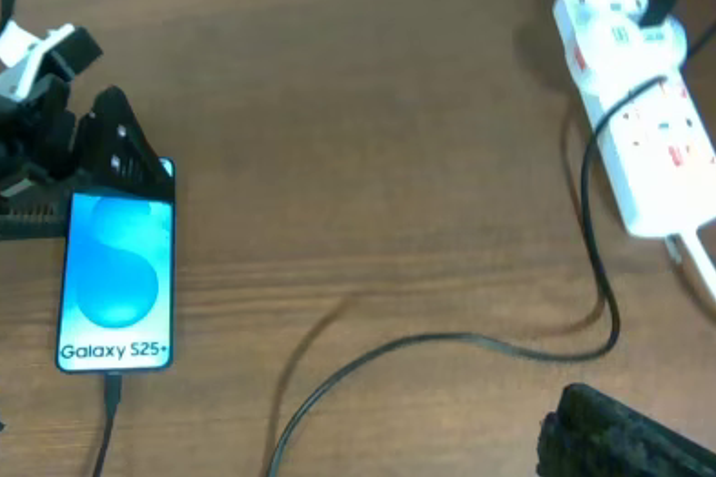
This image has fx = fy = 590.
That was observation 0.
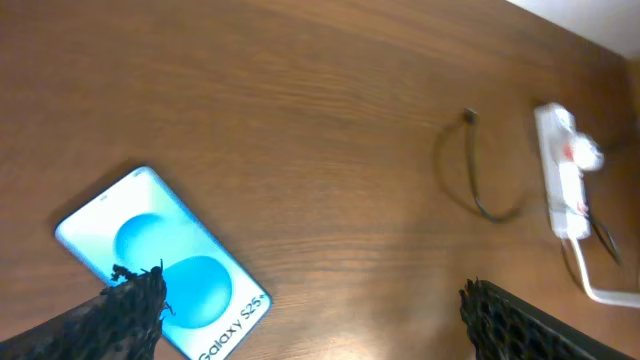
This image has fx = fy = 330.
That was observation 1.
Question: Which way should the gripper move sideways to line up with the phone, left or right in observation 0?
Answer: Left.

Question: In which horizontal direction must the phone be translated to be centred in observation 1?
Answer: Right.

